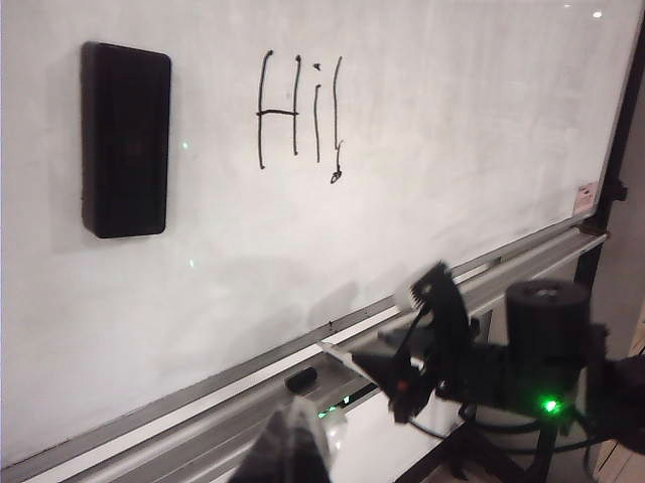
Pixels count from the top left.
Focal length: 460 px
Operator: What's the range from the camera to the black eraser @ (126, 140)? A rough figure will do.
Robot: 30 cm.
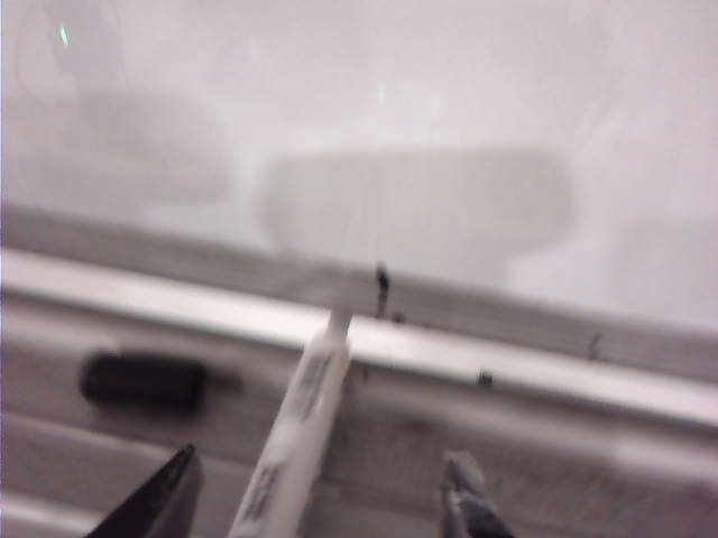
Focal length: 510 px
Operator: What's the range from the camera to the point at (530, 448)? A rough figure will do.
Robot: 15 cm.
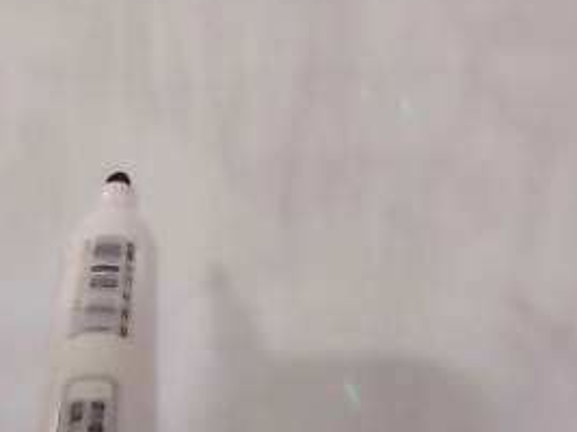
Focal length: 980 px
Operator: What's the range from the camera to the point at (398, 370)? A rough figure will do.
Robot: 31 cm.
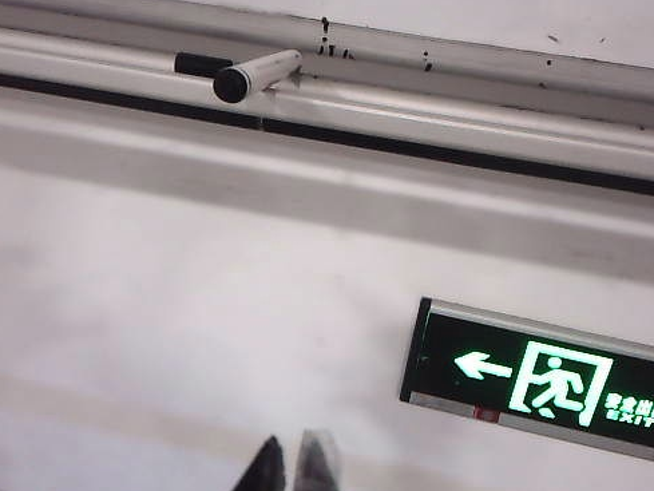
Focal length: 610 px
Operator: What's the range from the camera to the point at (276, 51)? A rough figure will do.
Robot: 37 cm.
